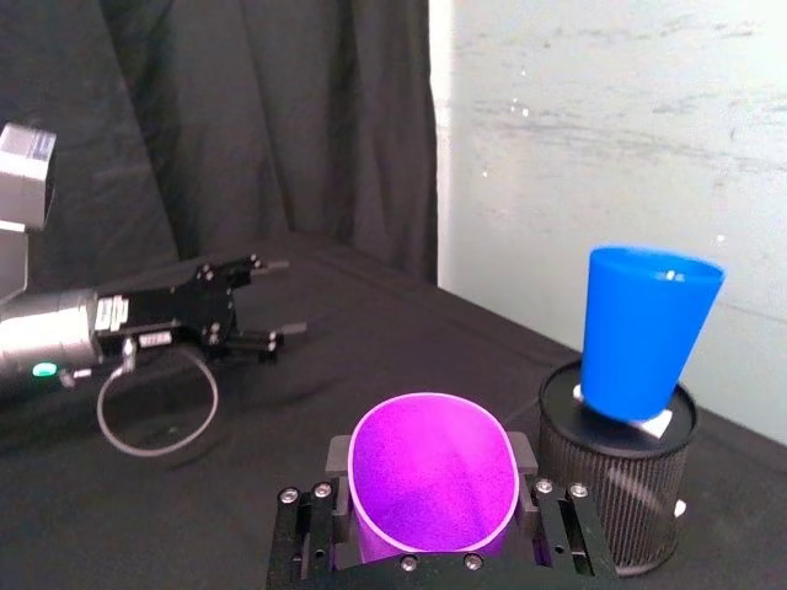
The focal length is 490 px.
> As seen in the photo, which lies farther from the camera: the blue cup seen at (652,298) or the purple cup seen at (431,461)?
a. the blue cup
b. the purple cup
a. the blue cup
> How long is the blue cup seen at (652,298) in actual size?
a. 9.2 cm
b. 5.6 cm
a. 9.2 cm
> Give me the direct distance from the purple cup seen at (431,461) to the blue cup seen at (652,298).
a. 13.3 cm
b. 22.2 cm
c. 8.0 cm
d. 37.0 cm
a. 13.3 cm
